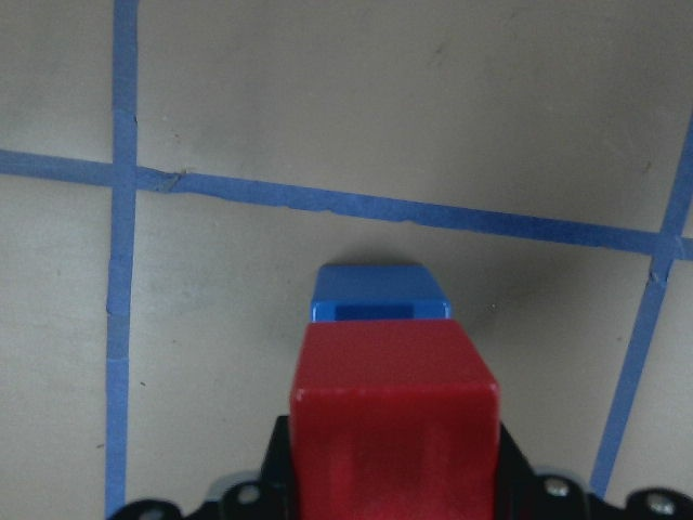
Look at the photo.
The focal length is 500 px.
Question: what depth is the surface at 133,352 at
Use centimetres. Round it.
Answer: approx. 23 cm

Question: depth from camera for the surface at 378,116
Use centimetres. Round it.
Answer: approx. 21 cm

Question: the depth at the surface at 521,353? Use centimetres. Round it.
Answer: approx. 23 cm

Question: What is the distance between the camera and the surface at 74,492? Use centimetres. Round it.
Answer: approx. 25 cm

